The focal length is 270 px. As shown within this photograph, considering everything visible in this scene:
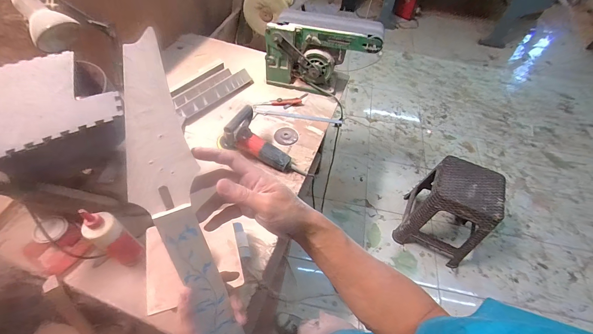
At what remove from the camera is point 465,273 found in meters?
1.421

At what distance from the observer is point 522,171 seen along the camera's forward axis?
1.824 m

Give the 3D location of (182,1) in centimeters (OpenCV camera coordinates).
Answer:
(-59.3, -85.5, 141.7)

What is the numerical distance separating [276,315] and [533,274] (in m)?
1.331

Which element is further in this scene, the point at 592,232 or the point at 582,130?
the point at 582,130

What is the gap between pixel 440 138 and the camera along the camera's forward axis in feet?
6.562

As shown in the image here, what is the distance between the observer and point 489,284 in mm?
1382

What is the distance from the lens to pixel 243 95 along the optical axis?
112.9cm

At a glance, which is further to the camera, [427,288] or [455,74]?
[455,74]

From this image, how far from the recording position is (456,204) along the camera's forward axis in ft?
3.848

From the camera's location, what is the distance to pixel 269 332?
1.256m

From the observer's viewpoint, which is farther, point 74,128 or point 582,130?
point 582,130

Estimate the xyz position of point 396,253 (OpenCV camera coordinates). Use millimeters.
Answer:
(547, 474, 1497)

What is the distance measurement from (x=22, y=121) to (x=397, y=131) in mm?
1975

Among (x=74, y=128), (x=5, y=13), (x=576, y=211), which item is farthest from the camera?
(x=576, y=211)

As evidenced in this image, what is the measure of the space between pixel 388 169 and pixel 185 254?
1.635m

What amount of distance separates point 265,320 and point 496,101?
239.1 centimetres

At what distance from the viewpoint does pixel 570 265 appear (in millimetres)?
1436

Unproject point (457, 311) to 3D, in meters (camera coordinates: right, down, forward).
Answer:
(0.825, 0.744, 1.403)

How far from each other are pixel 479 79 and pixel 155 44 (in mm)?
2750

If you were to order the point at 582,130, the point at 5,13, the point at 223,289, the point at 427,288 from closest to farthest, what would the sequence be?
1. the point at 223,289
2. the point at 5,13
3. the point at 427,288
4. the point at 582,130

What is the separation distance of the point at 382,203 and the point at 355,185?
0.200 meters

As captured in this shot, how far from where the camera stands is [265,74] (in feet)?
3.966
